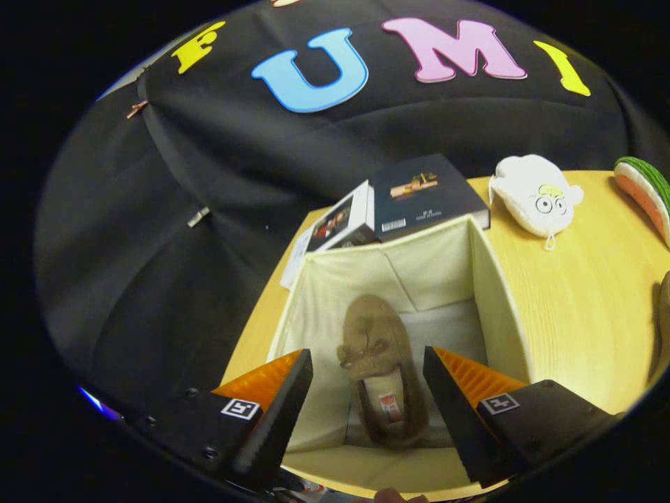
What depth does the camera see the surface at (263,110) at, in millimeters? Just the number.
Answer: 549
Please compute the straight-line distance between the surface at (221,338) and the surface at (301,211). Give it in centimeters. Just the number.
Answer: 61.2
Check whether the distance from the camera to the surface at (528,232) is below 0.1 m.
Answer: no
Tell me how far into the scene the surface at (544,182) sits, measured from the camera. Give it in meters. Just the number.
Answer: 0.244
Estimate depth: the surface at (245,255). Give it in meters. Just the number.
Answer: 0.886
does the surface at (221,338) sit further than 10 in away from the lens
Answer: yes
